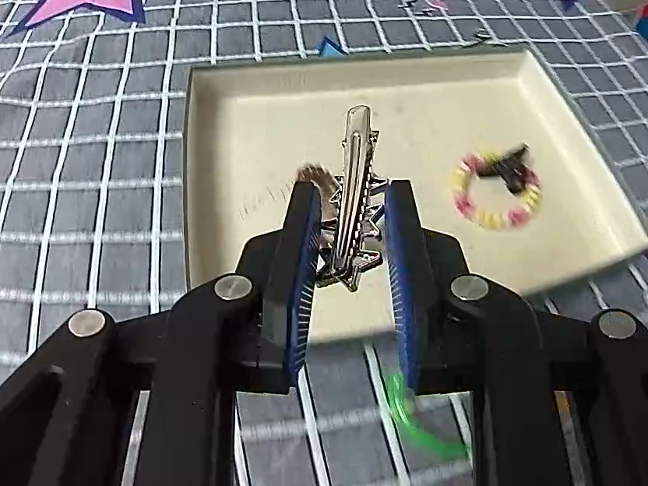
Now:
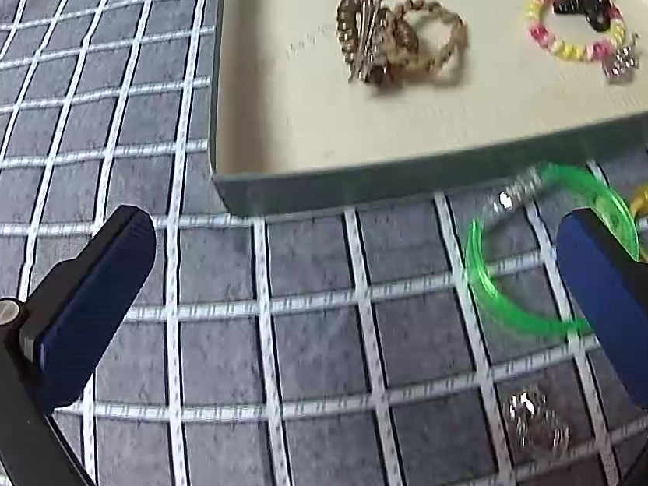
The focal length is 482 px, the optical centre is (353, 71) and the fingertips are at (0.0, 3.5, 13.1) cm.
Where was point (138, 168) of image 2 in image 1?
[119, 314]
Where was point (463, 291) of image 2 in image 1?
[388, 423]
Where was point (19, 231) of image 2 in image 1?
[17, 361]
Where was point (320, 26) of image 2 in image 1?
[273, 185]
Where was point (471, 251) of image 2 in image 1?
[393, 393]
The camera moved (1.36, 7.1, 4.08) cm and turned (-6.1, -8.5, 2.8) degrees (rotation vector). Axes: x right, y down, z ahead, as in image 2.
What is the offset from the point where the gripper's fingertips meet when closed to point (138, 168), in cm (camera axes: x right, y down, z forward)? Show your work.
Match in image 1: (119, 314)
Lens distortion: too large to triangulate
Depth ≈ 21.6 cm
Right of the camera ≈ -10.6 cm
Down from the camera ≈ 4.7 cm
From the fingertips = (right, down, depth) - fingertips = (-10.6, 4.7, 21.6) - (0.0, 3.5, 13.1) = (-10.6, 1.2, 8.5) cm
Is that point where the fingertips would close? no
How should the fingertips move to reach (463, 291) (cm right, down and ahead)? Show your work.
Match in image 1: (388, 423)
Lens distortion: too large to triangulate
Depth ≈ 17.3 cm
Right of the camera ≈ 4.3 cm
Down from the camera ≈ 8.7 cm
From the fingertips = (right, down, depth) - fingertips = (4.3, 8.7, 17.3) - (0.0, 3.5, 13.1) = (4.3, 5.2, 4.2) cm
Is that point where the fingertips would close? no
